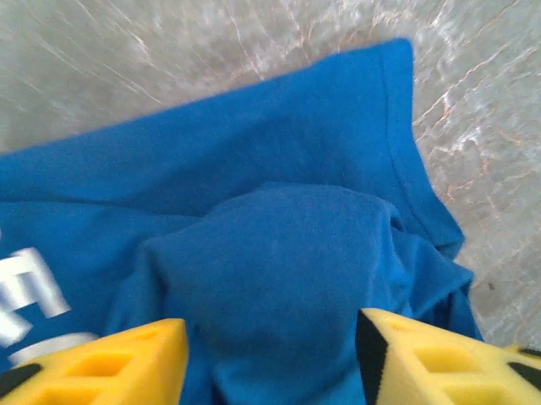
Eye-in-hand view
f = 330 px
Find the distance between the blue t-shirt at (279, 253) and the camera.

around 11.1 cm

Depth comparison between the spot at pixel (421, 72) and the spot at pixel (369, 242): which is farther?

the spot at pixel (421, 72)

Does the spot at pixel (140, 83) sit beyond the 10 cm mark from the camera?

yes

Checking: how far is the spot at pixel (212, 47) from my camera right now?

around 16.8 cm

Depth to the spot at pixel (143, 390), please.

around 6.4 cm

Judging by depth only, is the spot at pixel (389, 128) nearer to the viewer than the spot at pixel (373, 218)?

no

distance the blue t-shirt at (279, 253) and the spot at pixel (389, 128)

around 11.5 cm

